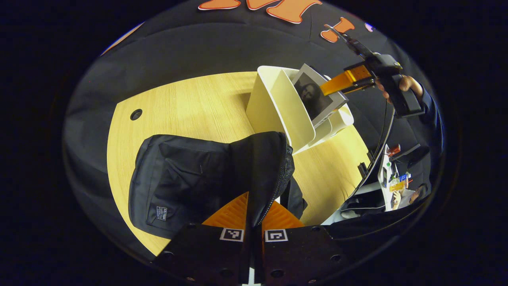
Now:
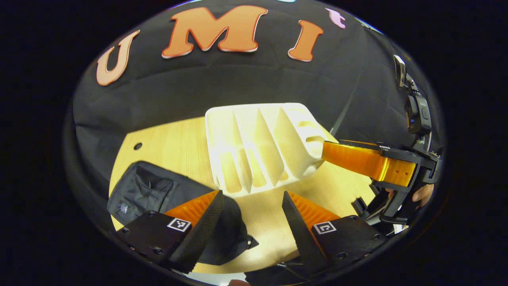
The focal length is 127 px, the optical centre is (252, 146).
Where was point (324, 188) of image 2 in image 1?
[340, 152]
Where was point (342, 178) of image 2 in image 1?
[349, 145]
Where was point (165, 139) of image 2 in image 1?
[177, 102]
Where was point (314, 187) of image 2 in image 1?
[335, 150]
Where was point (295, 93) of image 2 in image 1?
[310, 64]
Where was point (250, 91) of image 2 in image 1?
[275, 55]
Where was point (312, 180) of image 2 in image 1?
[332, 144]
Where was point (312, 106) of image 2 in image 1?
hidden
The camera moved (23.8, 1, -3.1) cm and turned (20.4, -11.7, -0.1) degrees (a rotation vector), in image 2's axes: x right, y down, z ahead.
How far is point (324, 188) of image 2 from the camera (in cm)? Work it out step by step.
In image 1: (340, 152)
Lens distortion: too large to triangulate
Depth by eye ≈ 39.5 cm
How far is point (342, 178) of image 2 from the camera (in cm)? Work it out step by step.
In image 1: (349, 145)
Lens distortion: too large to triangulate
Depth by eye ≈ 42.4 cm
